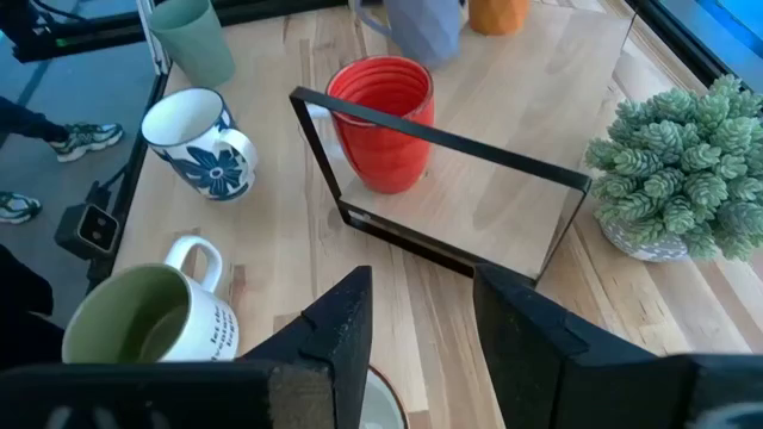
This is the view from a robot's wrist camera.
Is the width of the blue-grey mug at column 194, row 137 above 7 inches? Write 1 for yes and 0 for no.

0

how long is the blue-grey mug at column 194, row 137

4.9 inches

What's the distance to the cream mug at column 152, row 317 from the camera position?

14.0 inches

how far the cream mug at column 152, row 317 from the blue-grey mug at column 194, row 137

6.8 inches

